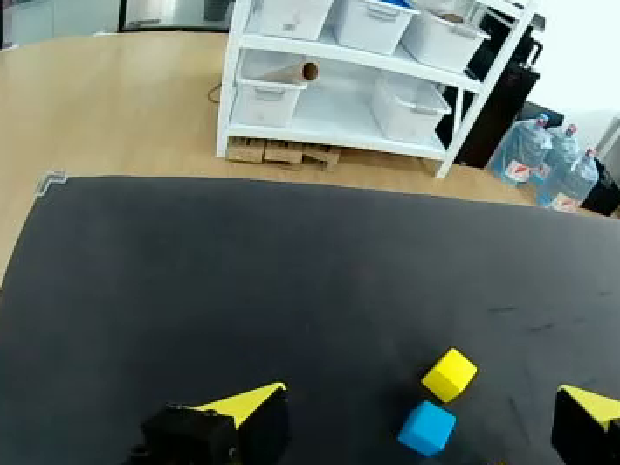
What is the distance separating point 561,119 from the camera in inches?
81.59

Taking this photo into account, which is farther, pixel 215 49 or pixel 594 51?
pixel 215 49

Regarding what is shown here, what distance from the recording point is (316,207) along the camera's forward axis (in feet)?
1.37

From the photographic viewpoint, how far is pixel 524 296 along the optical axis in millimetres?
379

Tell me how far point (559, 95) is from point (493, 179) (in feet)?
2.69

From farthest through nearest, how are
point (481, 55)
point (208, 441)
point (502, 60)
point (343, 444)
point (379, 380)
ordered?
point (481, 55) > point (502, 60) > point (379, 380) > point (343, 444) > point (208, 441)

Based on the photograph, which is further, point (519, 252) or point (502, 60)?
point (502, 60)

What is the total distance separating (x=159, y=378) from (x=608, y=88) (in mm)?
2891

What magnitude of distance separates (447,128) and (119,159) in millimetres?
1693

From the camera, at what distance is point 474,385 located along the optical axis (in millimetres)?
292

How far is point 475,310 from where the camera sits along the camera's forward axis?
1.161ft

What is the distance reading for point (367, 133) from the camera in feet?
5.54

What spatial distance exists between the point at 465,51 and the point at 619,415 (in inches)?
65.06

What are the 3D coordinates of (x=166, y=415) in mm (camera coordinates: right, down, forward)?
(-37, 41, 76)

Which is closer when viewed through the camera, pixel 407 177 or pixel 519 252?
pixel 519 252

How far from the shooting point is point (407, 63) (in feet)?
4.53

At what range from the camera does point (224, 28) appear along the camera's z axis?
9.318 feet

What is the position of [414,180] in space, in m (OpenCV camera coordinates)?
(0.524, -0.266, 1.804)

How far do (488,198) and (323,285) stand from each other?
179.1cm

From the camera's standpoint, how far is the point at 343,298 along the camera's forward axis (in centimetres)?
34.0

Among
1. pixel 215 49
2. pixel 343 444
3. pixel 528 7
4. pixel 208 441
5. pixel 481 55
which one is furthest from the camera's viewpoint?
pixel 215 49

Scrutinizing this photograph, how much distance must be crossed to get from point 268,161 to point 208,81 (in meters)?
0.90

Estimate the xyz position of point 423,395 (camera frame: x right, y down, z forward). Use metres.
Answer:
(0.091, 0.140, 0.281)
